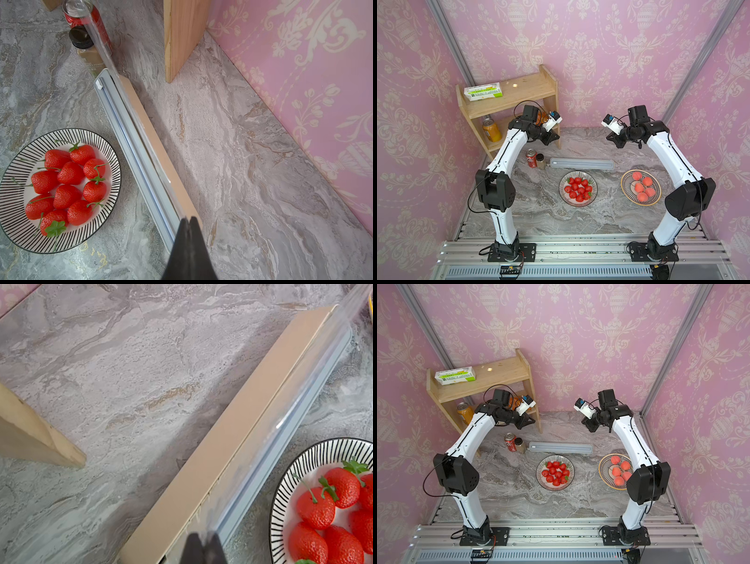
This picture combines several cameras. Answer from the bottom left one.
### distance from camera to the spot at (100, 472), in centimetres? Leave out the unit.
34.3

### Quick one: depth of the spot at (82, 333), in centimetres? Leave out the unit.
38.2

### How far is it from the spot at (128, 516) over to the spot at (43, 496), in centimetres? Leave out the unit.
9.0

